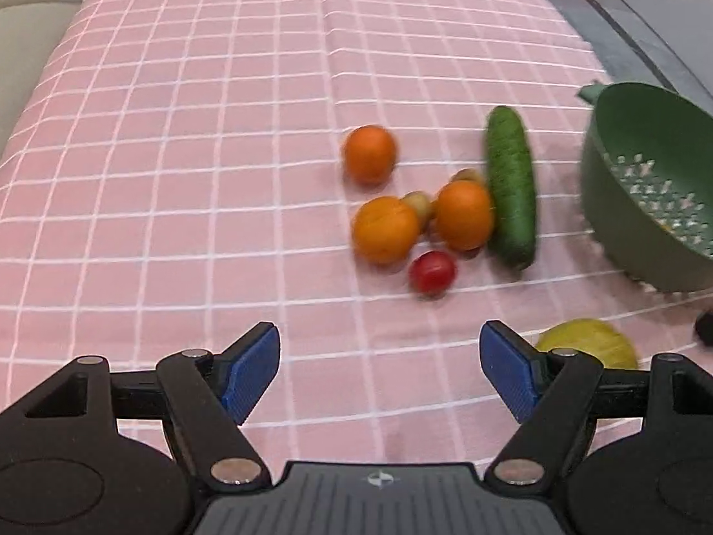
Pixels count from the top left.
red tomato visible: 1
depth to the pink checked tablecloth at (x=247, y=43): 45.0cm
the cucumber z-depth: 33.2cm
